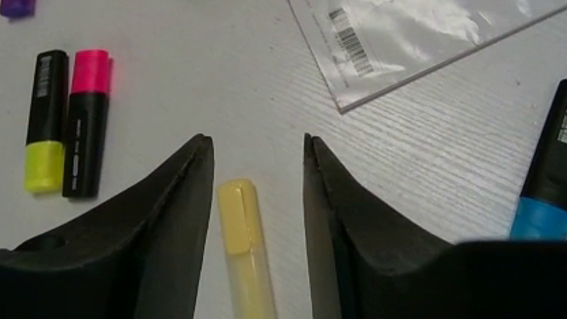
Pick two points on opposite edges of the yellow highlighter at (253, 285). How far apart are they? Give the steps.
Physical size ~ 2.3 cm
Edges: (231, 289), (270, 283)
Size in the image = sqrt((270 - 231)**2 + (289 - 283)**2) = 39 px
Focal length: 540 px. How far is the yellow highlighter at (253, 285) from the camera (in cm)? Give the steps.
Distance = focal length * physical size / size in the image = 540 * 2.3 / 39 = 31.8 cm
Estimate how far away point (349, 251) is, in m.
0.072
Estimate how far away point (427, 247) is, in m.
0.074
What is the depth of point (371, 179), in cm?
31.9
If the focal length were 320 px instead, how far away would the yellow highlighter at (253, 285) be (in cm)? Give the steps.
Distance = focal length * physical size / size in the image = 320 * 2.3 / 39 = 18.9 cm
